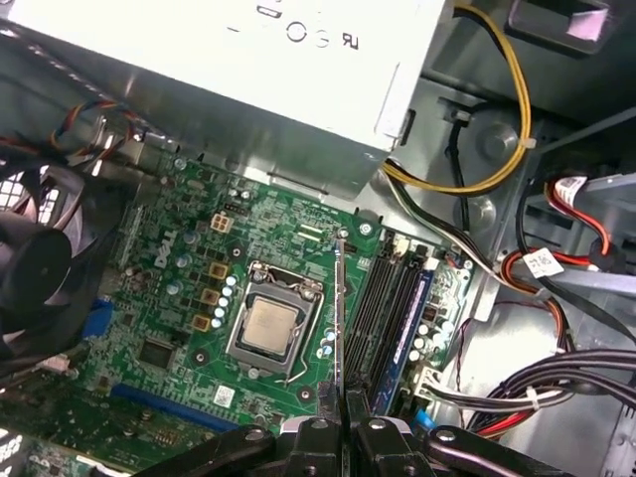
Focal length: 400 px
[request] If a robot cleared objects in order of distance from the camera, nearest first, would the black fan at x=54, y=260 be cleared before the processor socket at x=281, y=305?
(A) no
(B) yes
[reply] B
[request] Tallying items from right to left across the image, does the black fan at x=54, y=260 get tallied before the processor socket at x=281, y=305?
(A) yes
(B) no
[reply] B
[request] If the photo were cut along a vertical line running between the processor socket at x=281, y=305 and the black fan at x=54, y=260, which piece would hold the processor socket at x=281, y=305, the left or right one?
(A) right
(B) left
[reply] A
